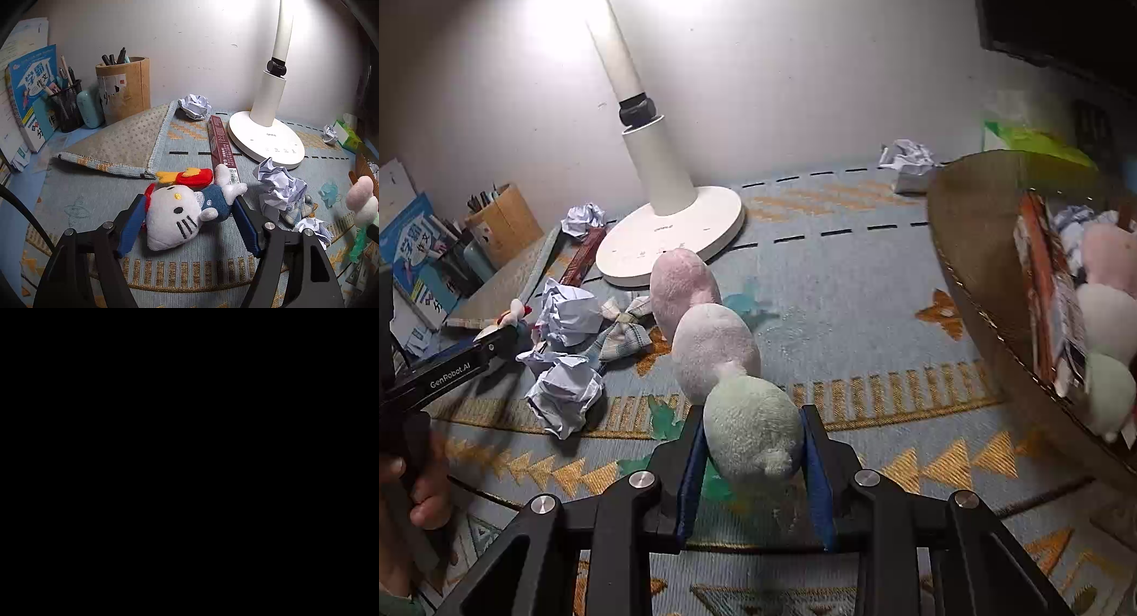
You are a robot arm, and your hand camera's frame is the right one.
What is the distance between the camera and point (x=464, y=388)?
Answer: 247 mm
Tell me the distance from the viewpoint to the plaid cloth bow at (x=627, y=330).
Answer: 218 mm
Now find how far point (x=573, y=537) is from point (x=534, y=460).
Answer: 169 mm
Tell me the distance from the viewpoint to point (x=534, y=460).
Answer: 174 mm
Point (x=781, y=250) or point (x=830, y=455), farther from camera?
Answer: point (x=781, y=250)
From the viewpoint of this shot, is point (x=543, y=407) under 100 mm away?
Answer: no
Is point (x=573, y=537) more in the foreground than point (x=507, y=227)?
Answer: yes
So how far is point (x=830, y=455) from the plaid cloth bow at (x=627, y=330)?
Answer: 176 mm
